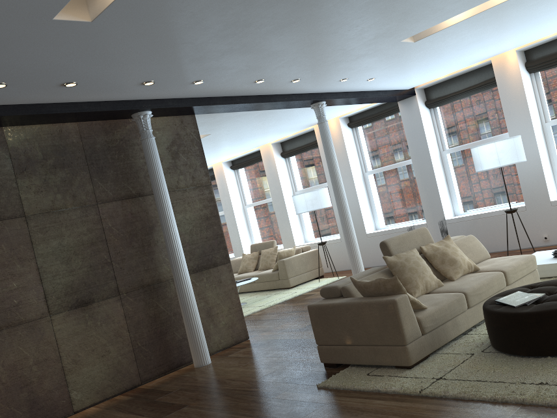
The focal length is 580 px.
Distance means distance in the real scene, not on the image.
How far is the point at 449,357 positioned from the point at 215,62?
3.41 m

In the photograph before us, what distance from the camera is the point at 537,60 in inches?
339

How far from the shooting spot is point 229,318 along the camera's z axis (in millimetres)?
7113

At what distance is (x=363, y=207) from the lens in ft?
37.1

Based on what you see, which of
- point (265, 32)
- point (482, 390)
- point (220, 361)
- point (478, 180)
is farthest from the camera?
point (478, 180)

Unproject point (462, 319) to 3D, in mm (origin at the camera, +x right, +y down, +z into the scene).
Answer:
(1622, 973, 5023)

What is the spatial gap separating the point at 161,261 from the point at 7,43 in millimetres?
3187

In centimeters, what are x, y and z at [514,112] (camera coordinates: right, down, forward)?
(362, -147, 876)

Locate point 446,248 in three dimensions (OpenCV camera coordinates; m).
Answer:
(1.74, 0.41, 5.92)

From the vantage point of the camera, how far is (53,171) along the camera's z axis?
5.99 m

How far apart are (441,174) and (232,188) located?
5.74 metres

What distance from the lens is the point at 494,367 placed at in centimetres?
405

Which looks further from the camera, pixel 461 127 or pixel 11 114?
pixel 461 127

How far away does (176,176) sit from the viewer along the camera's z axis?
696 centimetres

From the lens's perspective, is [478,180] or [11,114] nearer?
[11,114]

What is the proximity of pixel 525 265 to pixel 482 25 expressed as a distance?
278 cm

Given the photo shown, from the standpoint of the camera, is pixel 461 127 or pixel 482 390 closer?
pixel 482 390

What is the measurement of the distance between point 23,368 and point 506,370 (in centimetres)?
429

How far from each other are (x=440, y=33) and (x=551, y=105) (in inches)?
128

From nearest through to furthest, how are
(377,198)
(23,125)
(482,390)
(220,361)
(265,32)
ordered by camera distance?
(482,390), (265,32), (23,125), (220,361), (377,198)

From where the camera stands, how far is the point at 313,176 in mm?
12503

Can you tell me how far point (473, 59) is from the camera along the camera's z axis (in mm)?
8504

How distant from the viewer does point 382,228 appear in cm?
1134
